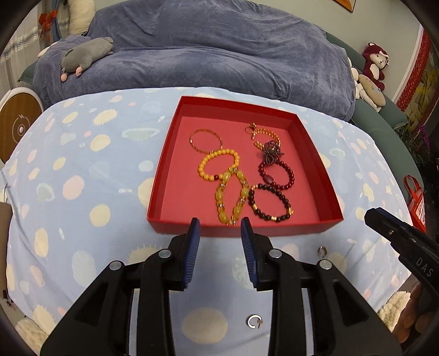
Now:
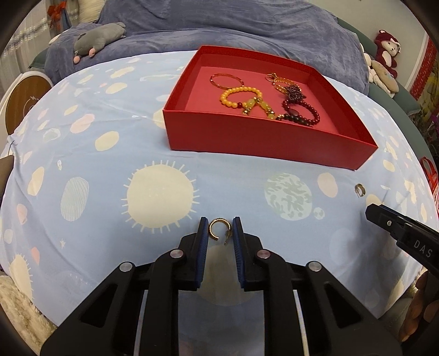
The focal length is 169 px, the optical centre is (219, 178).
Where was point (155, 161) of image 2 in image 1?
[146, 245]
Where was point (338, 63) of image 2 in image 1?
[325, 82]
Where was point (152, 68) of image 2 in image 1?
[134, 115]
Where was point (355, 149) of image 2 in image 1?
[318, 226]
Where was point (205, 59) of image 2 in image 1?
[185, 110]
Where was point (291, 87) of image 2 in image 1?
[270, 142]
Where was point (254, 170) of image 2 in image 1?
[225, 251]
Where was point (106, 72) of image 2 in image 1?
[90, 113]
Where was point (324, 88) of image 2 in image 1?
[303, 140]
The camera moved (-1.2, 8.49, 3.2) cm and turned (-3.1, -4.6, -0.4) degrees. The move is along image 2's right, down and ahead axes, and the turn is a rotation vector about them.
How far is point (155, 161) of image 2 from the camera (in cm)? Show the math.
Same point in image 1: (146, 245)
Lens distortion: too large to triangulate
Estimated depth ≈ 15.6 cm
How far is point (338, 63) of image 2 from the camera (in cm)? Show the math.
Same point in image 1: (325, 82)
Lens distortion: too large to triangulate
Estimated depth ≈ 72.3 cm
